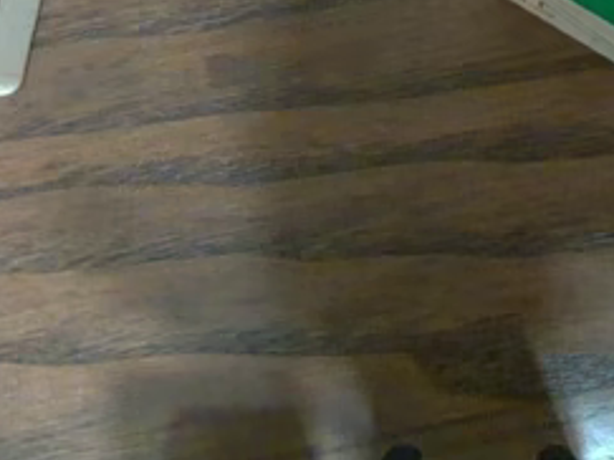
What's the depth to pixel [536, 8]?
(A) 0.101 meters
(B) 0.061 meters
(A)
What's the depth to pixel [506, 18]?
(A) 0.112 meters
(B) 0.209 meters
(A)
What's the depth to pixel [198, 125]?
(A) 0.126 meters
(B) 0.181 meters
(A)
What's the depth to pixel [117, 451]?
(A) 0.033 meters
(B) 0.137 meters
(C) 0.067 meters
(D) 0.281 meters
(B)
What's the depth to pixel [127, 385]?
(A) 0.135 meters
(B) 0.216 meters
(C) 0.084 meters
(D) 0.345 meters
(A)
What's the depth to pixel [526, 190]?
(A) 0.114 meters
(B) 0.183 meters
(A)
